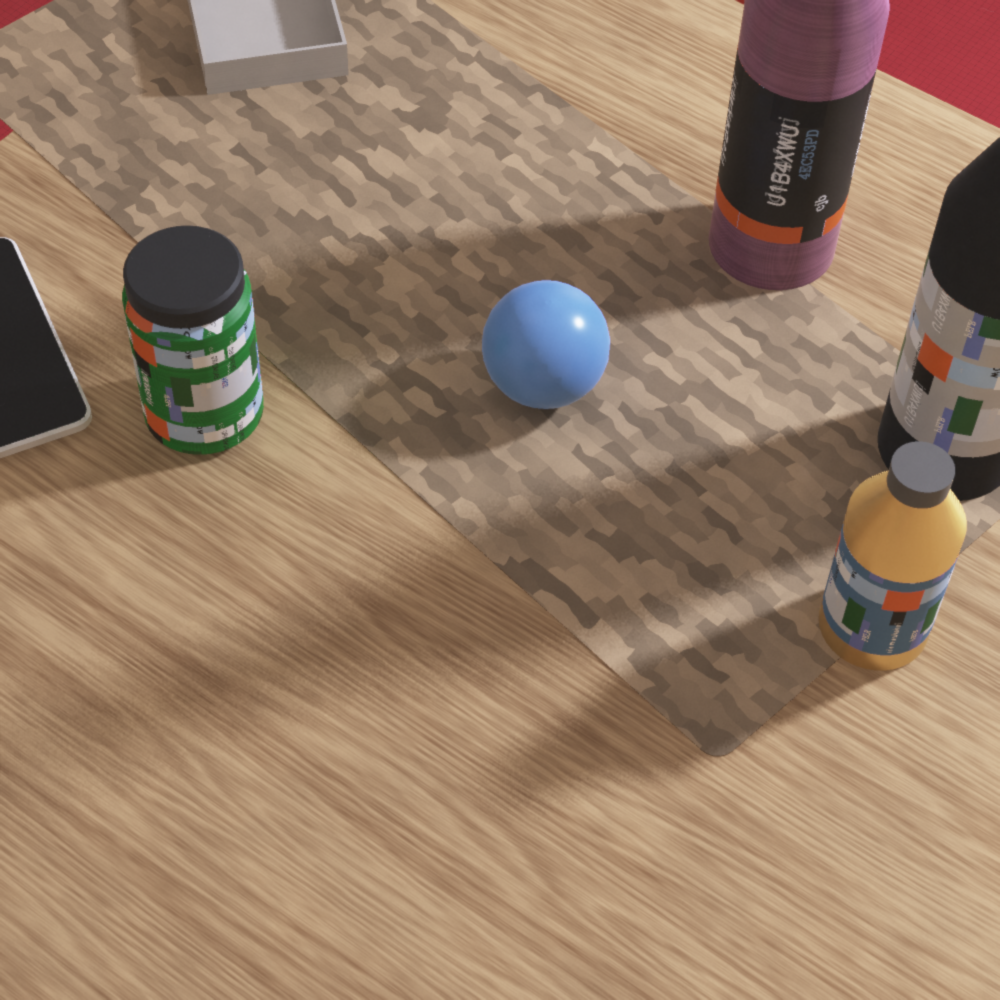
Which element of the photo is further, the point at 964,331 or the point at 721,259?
the point at 721,259

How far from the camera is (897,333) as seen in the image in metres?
1.201

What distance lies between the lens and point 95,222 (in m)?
1.238

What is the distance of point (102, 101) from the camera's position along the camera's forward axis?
1.297m

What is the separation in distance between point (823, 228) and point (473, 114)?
248mm

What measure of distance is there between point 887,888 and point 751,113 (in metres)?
0.420

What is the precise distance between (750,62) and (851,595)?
293mm

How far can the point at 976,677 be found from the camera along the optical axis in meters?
1.065

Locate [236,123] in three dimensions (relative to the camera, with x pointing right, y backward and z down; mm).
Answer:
(-165, -1289, -235)

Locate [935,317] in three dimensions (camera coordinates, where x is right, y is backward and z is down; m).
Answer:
(0.219, -1.036, -0.092)

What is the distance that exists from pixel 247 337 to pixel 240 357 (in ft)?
0.037

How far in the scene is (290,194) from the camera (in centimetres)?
125.4

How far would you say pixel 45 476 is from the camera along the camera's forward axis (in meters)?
1.127

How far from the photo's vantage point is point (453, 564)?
3.606ft

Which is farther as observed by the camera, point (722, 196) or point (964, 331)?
point (722, 196)

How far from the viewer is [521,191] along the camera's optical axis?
1.260m

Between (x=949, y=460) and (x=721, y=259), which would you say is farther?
(x=721, y=259)
